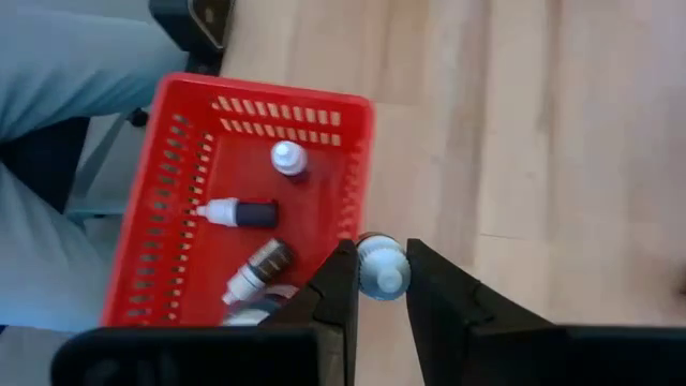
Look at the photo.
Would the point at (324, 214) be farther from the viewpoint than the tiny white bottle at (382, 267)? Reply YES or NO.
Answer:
YES
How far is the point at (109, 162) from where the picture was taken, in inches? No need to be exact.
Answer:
Its depth is about 39 in.
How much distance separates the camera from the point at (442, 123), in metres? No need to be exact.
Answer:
Depth: 0.23 m.
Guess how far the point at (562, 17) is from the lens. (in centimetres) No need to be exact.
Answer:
Approximately 24 cm.
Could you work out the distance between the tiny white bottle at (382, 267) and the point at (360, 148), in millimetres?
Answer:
Roughly 94 mm.
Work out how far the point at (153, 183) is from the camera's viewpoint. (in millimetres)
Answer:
About 179 mm.
